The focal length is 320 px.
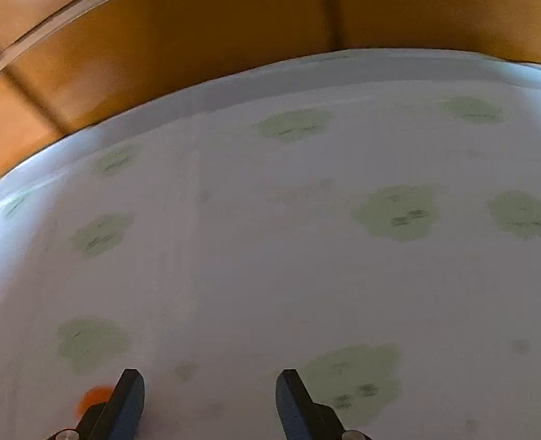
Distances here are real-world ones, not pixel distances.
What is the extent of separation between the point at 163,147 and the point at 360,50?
10.15 inches

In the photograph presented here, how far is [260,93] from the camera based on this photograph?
31.4 cm

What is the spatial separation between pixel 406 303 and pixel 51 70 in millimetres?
447

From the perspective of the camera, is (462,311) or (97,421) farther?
(462,311)

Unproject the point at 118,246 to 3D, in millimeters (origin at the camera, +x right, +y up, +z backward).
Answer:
(-121, -18, -237)

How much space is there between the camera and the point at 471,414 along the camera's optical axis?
0.416ft

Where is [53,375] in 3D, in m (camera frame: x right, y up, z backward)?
(-0.162, -0.112, -0.178)

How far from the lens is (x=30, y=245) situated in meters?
0.27

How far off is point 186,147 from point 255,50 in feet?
0.53

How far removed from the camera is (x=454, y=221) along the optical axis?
0.20 metres

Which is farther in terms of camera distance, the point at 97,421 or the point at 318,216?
the point at 318,216

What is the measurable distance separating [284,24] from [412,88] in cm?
15.5

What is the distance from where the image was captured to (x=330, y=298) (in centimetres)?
18.2

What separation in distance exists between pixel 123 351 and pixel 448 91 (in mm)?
378

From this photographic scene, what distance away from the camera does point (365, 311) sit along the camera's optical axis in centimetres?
17.4

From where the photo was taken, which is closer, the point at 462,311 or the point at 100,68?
the point at 462,311

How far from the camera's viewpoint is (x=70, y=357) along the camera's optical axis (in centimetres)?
18.6

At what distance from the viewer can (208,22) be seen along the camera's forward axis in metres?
0.31

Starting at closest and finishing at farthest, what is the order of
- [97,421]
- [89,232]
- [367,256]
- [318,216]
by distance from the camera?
1. [97,421]
2. [367,256]
3. [318,216]
4. [89,232]

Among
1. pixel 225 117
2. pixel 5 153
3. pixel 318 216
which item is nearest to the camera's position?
pixel 318 216

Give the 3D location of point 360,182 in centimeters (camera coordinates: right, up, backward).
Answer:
(6.6, 2.9, -22.8)

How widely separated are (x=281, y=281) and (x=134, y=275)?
0.11 meters

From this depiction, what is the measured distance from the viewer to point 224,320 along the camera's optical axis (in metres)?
0.18
